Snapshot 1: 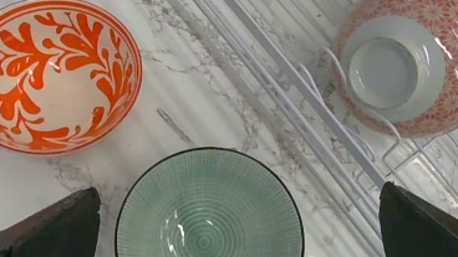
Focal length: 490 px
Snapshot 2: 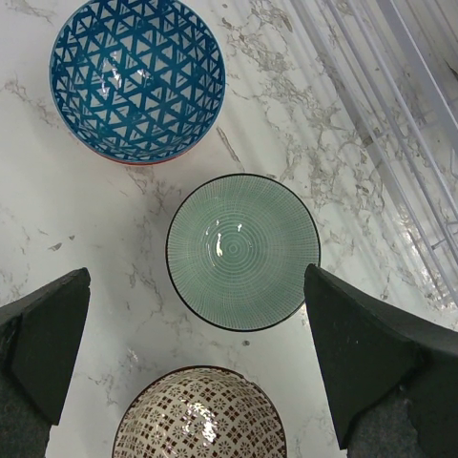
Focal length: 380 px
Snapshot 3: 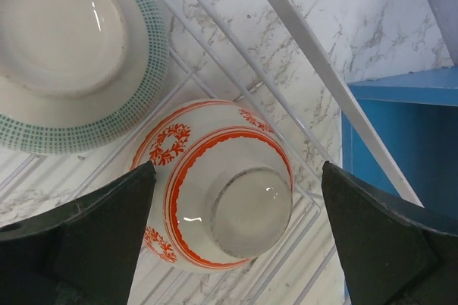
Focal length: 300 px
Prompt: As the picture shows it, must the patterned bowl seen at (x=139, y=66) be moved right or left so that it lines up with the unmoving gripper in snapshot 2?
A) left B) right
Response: B) right

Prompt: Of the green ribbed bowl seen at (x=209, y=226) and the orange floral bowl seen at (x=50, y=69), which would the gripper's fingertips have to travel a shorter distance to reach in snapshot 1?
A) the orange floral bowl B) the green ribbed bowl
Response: B) the green ribbed bowl

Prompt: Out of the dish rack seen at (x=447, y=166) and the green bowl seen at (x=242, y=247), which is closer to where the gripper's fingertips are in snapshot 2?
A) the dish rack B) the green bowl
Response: B) the green bowl

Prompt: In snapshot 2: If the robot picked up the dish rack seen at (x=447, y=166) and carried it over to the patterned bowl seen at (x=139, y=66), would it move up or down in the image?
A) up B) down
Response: A) up

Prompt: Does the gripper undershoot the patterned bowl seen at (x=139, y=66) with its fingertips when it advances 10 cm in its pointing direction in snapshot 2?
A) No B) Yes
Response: B) Yes

